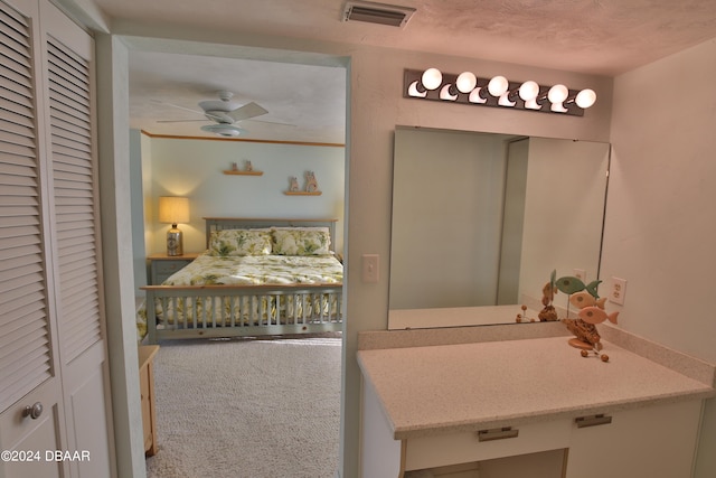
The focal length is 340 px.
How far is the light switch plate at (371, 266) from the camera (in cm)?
146.9
